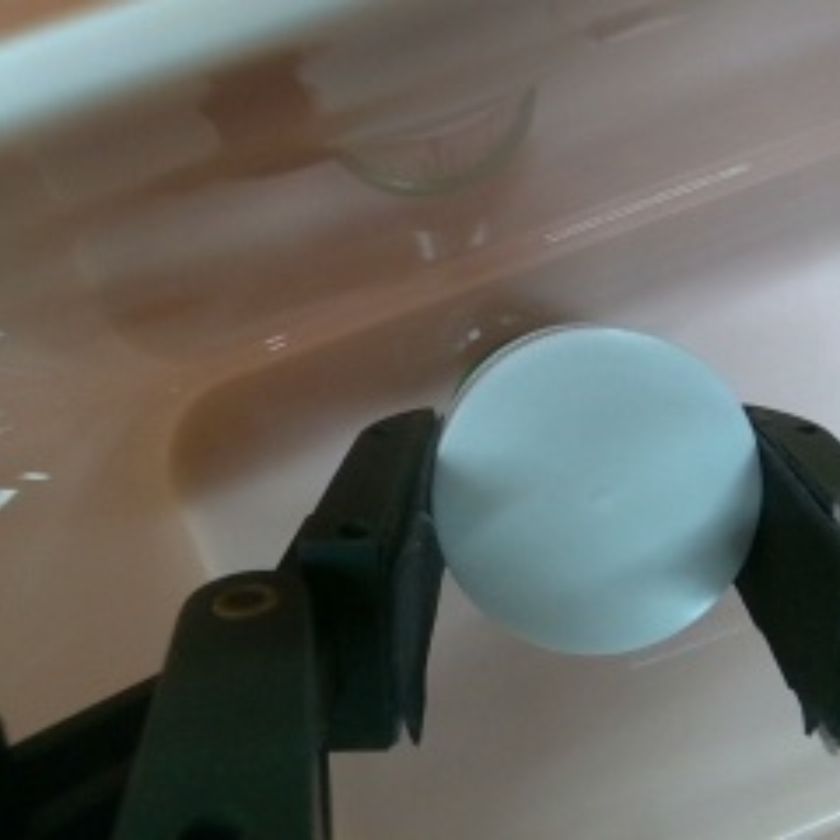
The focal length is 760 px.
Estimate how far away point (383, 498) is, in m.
0.081
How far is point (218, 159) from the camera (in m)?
0.144
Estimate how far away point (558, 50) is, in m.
0.144
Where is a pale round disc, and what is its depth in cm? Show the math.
Position in the image: (600, 467)
Edges: (439, 460), (755, 523)
Size in pixels = √((755 − 439)² + (523 − 460)²) = 322 px
True size ≈ 3.9 cm
Depth = focal length × true size ÷ size in pixels = 760 × 3.9 ÷ 322 = 9.2 cm
